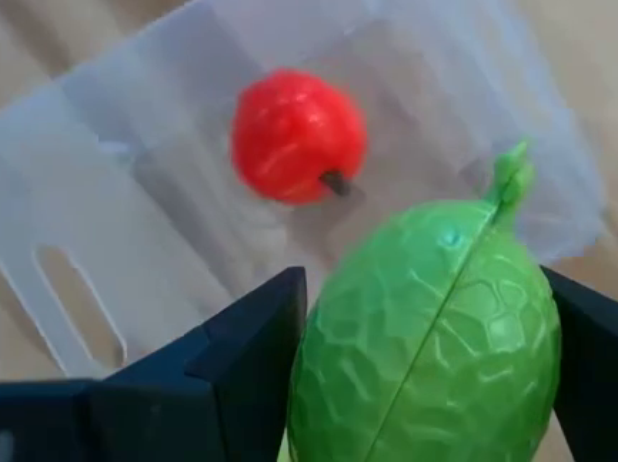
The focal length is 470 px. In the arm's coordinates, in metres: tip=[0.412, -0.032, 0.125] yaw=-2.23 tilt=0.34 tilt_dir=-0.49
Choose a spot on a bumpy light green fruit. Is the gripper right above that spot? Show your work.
Bumpy light green fruit: pixel (426, 334)
Where the gripper would land: (417, 287)
Error right in the picture ≈ 0.000 m
Error up in the picture ≈ 0.000 m
Picture right, in the arm's axes = (cos(yaw), sin(yaw)) = (cos(-2.23), sin(-2.23)) = (-0.612, -0.790)
Picture up, in the arm's axes = (-sin(yaw), cos(yaw)) = (0.790, -0.612)
Move = error right · picture right + error up · picture up = 0.000 · (-0.612, -0.790) + 0.000 · (0.790, -0.612) = (0.000, 0.000) m
Target = tip + move = (0.412, -0.032) + (0.000, 0.000) = (0.412, -0.032) m
Distance to move = √(0.000² + 0.000²) = 0.000 m
Lined up (within 0.02 m)? 0.000 < 0.02, so yes
